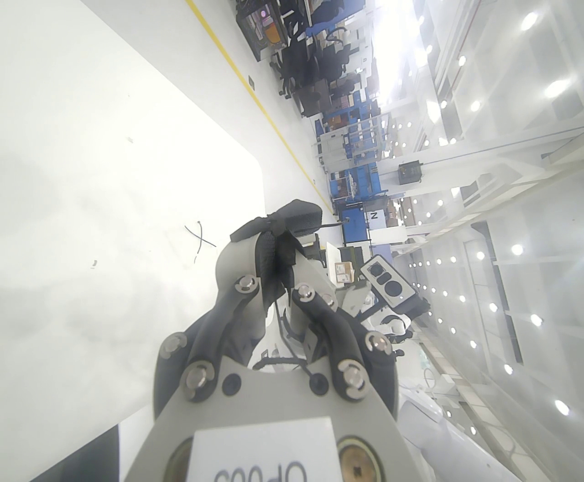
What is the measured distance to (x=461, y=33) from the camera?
13.974ft

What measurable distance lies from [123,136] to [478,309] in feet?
25.172

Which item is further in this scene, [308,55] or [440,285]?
[440,285]

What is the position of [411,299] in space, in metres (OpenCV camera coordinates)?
(0.142, 0.065, 0.221)

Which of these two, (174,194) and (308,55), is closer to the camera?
(174,194)

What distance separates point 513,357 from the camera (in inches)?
177.23

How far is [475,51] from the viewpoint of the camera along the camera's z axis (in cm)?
439.4

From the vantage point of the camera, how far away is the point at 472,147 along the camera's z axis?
15.027 feet

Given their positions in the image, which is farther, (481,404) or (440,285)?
(440,285)

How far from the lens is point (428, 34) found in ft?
15.279

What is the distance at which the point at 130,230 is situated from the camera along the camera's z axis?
320mm

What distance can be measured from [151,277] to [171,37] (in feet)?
5.832

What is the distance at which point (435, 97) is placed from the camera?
491.3 centimetres

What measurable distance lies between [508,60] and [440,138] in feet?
4.977

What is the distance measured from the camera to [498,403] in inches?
184.11

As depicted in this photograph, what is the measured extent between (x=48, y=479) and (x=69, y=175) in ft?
1.120

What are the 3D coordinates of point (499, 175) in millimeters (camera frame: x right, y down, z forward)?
(4604, -1354, 4275)

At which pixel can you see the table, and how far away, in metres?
(90, 136), 0.286 metres
